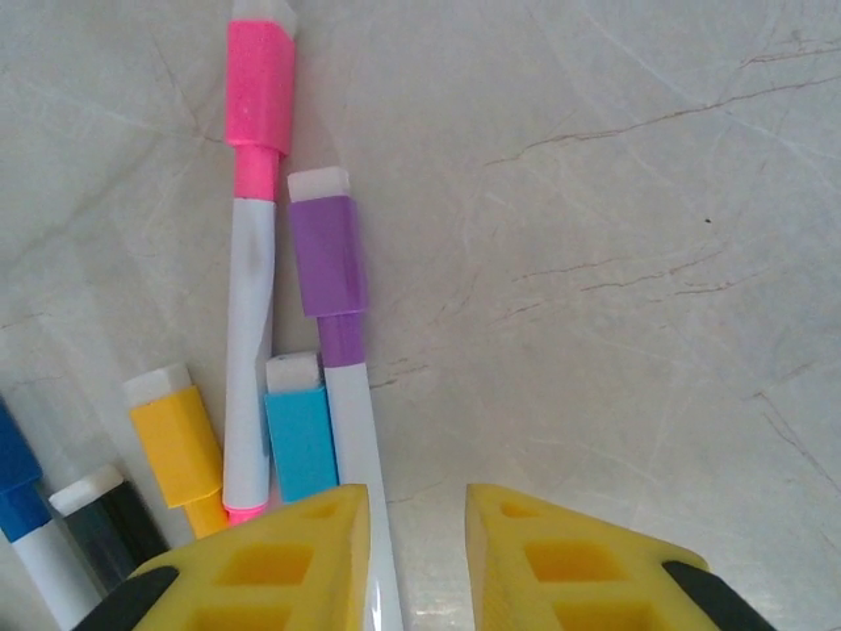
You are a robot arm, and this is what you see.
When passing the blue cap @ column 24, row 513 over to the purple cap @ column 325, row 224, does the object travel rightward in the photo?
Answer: Yes.
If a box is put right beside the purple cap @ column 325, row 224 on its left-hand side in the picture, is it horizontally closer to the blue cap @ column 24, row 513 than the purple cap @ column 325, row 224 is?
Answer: Yes.
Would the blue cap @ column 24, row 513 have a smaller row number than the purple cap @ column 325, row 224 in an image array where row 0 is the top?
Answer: No.
